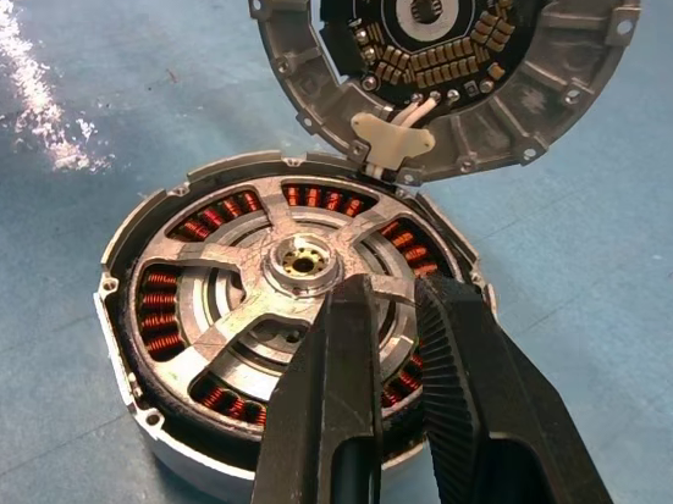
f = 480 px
For this image, is pixel (610,12) less than 200 mm away from the camera? Answer: Yes.
Would you say pixel (230,103) or the motor housing located at (150,413) is farther from the camera? Answer: Pixel (230,103).
Report the depth value at pixel (169,382). Answer: 101 mm.
Work out how far pixel (640,90) is from the camera's viewpoint. Answer: 264 mm.
Check which of pixel (402,147) and pixel (208,10) is farther from the camera. Answer: Pixel (208,10).
How far does the camera sit from pixel (671,248)? Answer: 184 mm.
